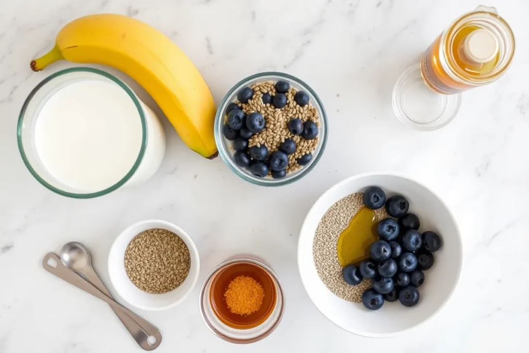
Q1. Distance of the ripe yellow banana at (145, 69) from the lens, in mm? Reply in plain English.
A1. From where the picture was taken, the ripe yellow banana at (145, 69) is about 501 millimeters away.

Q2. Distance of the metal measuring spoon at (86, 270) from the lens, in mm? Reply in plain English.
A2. From where the picture was taken, the metal measuring spoon at (86, 270) is about 560 millimeters away.

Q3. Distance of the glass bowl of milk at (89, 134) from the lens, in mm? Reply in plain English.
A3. From where the picture was taken, the glass bowl of milk at (89, 134) is about 495 millimeters away.

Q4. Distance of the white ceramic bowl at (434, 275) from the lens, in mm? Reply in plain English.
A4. From where the picture was taken, the white ceramic bowl at (434, 275) is about 530 millimeters away.

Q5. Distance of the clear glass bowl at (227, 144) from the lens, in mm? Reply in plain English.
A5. From where the picture was taken, the clear glass bowl at (227, 144) is about 521 millimeters away.

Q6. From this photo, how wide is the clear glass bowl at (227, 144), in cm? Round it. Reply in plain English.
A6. Edge to edge, the clear glass bowl at (227, 144) spans 9 centimeters.

